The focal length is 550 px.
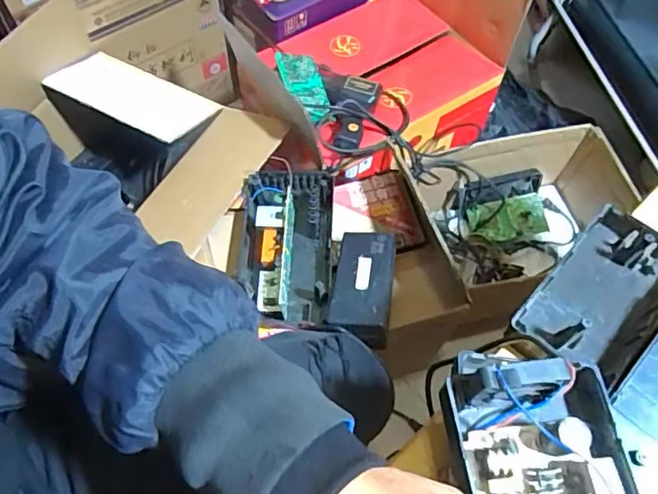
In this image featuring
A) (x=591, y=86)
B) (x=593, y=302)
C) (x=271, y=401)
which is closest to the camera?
(x=271, y=401)

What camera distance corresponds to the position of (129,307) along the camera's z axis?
0.889 feet

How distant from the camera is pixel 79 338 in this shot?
0.280 m

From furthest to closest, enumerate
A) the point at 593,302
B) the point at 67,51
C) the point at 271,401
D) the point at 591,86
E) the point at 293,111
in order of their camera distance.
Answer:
the point at 591,86
the point at 67,51
the point at 293,111
the point at 593,302
the point at 271,401

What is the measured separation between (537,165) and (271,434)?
95.5 centimetres

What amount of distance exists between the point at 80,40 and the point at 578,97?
106.1 cm

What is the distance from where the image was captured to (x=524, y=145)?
1028 millimetres

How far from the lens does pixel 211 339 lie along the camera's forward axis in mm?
273

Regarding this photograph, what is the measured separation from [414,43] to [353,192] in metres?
0.361

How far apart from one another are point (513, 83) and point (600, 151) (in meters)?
0.337

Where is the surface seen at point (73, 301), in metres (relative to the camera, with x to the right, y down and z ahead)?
(-0.131, 0.028, 0.275)

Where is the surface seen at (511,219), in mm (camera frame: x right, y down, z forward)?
(346, -53, 1083)

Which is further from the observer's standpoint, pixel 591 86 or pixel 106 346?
pixel 591 86

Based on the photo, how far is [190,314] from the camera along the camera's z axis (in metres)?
0.272

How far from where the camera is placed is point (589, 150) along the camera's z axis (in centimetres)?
106.0

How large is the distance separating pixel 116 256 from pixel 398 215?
584 mm

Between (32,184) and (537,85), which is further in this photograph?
(537,85)

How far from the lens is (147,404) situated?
25.5cm

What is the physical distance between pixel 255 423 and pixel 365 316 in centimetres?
43.5

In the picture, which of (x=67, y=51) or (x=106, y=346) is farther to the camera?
(x=67, y=51)

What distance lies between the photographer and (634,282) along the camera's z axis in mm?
472

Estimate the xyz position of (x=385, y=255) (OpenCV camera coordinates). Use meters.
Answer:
(0.072, 0.011, 0.725)

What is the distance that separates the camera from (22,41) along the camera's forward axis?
0.879 meters
